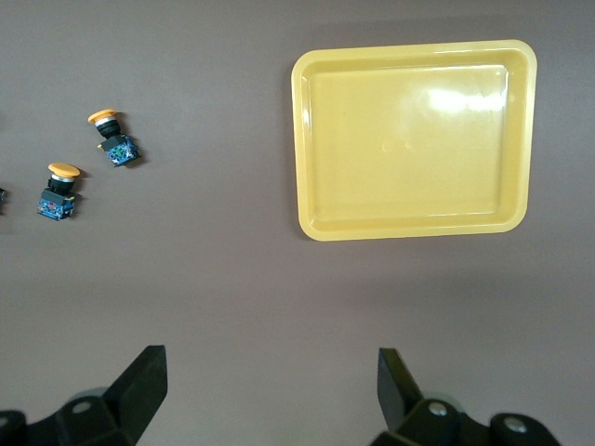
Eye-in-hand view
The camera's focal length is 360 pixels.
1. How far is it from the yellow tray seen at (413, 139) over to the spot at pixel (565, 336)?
416 mm.
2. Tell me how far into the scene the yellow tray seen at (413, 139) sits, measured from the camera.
530 mm.
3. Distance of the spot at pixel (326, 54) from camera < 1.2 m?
Yes.
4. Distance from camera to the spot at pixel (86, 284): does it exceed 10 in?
Yes.
